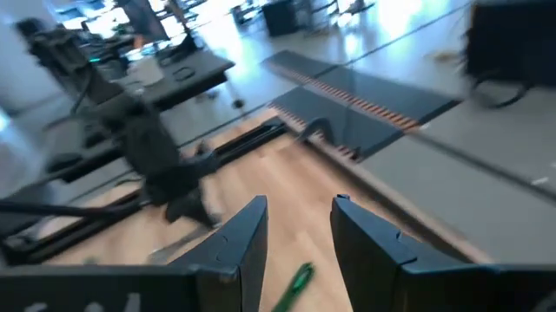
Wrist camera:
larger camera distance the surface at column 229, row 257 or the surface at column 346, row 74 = surface at column 346, row 74
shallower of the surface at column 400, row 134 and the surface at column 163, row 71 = surface at column 163, row 71
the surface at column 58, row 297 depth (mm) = 36
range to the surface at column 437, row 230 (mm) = 429
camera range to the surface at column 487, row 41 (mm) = 1894
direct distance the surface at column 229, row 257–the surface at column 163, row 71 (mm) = 1285
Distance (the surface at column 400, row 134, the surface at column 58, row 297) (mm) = 2073
